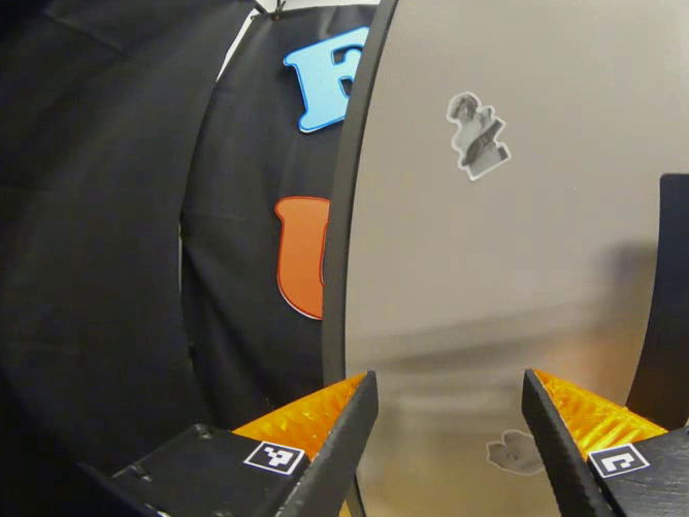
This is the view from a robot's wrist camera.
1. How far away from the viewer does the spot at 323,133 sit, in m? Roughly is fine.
approximately 0.79 metres
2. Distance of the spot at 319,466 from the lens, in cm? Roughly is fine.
approximately 8 centimetres
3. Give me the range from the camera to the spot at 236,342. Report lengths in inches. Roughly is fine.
approximately 30 inches
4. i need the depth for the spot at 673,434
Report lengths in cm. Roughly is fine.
approximately 5 centimetres
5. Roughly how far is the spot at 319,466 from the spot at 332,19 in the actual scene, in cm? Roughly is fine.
approximately 121 centimetres
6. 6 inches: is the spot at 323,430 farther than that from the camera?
nope
